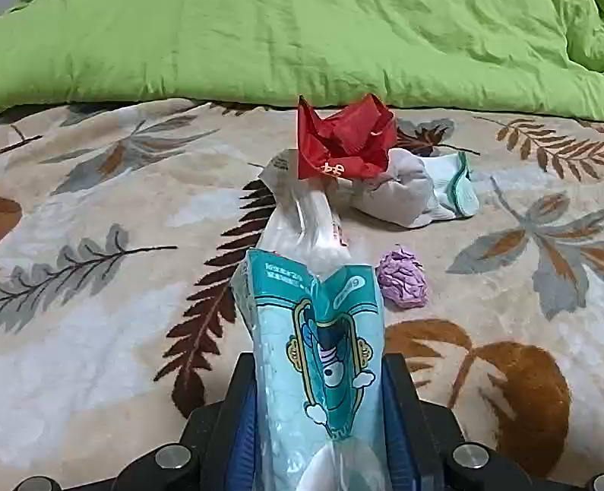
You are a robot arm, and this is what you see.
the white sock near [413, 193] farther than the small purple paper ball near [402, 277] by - 43mm
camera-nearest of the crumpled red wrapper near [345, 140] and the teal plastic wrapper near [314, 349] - The teal plastic wrapper
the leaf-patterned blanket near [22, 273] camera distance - 277mm
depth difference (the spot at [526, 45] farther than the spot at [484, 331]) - 328mm
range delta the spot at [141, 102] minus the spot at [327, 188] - 225mm
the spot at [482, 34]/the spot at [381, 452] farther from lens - The spot at [482, 34]
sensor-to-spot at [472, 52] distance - 537mm
